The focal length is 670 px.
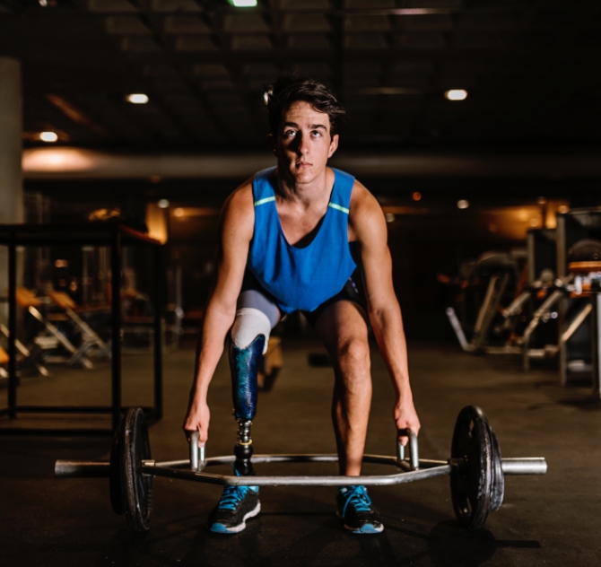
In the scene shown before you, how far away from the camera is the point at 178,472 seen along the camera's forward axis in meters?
1.62

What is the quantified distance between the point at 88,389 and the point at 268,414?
5.70ft

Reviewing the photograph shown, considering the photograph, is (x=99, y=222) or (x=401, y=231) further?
(x=401, y=231)

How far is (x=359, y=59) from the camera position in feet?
19.9

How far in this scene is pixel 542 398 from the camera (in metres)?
4.03

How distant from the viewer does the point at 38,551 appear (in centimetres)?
159

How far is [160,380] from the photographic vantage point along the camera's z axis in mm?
3434

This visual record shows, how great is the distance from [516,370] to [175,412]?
123 inches

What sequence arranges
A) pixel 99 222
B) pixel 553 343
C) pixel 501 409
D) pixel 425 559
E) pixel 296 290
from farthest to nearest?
1. pixel 553 343
2. pixel 501 409
3. pixel 99 222
4. pixel 296 290
5. pixel 425 559

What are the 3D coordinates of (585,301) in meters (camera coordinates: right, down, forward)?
(2.11, 0.14, 5.01)

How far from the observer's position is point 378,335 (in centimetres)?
181

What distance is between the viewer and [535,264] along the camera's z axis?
6309 mm

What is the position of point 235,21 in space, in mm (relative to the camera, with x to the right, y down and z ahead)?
(-515, -2077, 5344)

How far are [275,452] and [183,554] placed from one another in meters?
1.12

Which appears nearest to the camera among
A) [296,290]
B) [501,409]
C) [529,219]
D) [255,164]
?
[296,290]

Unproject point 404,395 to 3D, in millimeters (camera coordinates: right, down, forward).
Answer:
(261, 281, 1699)

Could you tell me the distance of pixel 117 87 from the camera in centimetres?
666

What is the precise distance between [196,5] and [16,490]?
12.9ft

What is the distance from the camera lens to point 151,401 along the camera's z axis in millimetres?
4074

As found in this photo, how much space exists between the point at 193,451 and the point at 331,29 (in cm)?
454

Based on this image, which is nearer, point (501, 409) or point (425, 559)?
point (425, 559)

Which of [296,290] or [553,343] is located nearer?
[296,290]

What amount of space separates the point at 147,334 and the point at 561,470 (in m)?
7.09
